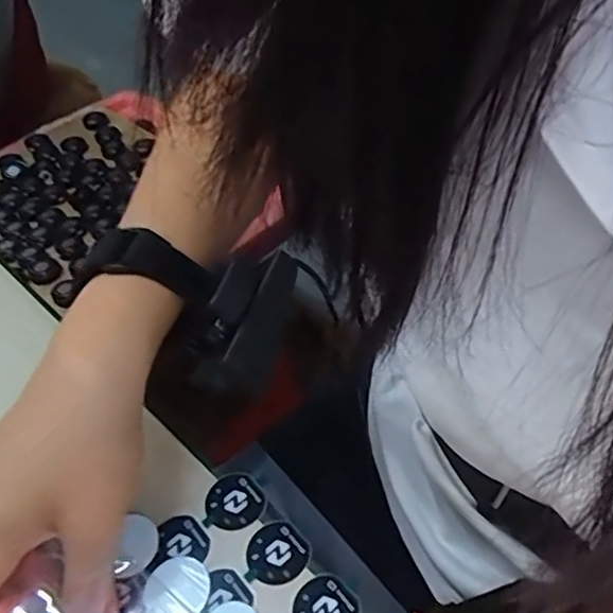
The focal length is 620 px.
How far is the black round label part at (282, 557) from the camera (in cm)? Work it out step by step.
Endpoints: (246, 553), (310, 553)
Actual size ≈ 2.5 cm
Size in pixels = 310 - 246 = 64 px
Depth = focal length * actual size / size in pixels = 620 * 2.5 / 64 = 24.2 cm
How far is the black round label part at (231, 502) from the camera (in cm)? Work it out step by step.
Endpoints: (205, 502), (266, 502)
Actual size ≈ 2.6 cm
Size in pixels = 266 - 205 = 61 px
Depth = focal length * actual size / size in pixels = 620 * 2.6 / 61 = 26.4 cm
